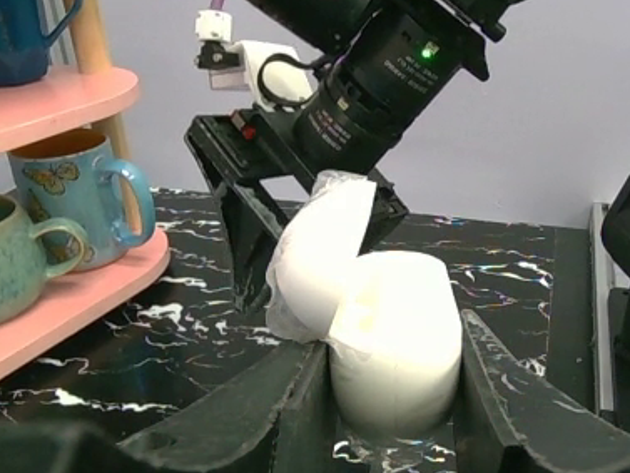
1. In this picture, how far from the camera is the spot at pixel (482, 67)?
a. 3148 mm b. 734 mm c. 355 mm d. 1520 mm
c.
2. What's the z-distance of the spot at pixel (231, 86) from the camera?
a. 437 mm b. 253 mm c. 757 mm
a.
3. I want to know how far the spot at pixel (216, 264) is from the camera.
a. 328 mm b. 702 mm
b.
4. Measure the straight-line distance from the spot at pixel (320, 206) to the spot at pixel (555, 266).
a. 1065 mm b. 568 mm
b.
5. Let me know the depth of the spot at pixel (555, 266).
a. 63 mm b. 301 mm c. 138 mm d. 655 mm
d.
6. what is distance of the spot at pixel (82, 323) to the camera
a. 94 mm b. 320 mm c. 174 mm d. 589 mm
d.
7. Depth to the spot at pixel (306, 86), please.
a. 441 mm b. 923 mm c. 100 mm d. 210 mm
a.
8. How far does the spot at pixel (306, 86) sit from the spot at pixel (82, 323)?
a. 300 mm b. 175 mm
a.
